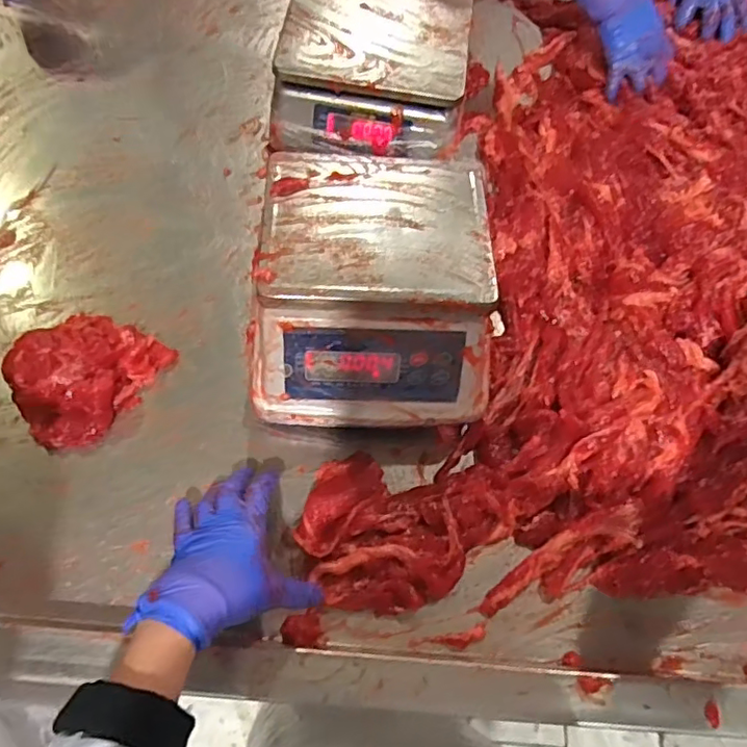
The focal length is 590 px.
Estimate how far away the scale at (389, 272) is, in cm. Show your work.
Opposite edges: (374, 157), (374, 427)
True size ≈ 26.4 cm
Size in the image = 427 − 157 = 270 px
Depth = focal length × true size / size in the image = 590 × 26.4 / 270 = 57.7 cm
